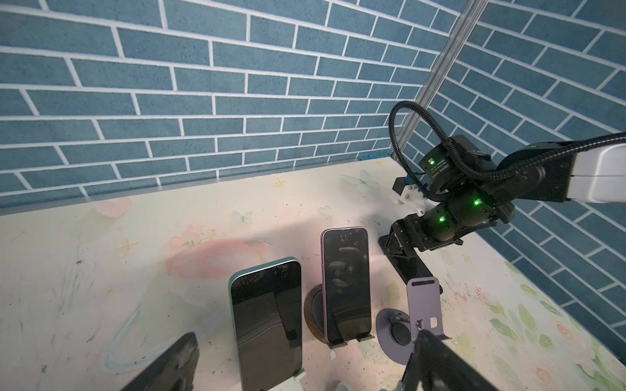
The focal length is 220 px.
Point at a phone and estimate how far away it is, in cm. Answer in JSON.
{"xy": [266, 287], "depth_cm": 20.5}
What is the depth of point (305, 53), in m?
0.430
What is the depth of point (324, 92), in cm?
51.1
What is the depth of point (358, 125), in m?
0.641
